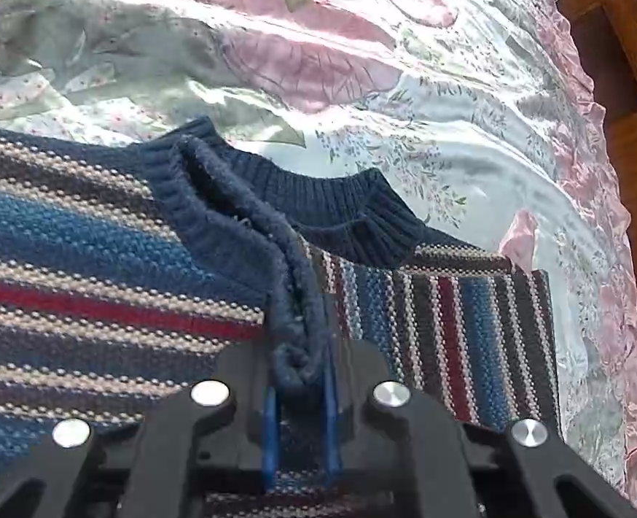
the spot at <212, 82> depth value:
23.4 centimetres
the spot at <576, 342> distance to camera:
40.4 centimetres
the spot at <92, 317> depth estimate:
17.3 centimetres
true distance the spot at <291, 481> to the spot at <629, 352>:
55.8 centimetres
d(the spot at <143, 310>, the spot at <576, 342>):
41.1 centimetres
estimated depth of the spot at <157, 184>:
20.4 centimetres
